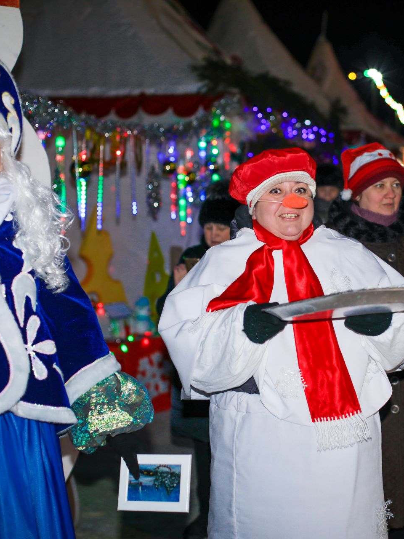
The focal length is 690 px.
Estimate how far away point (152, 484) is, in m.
2.82
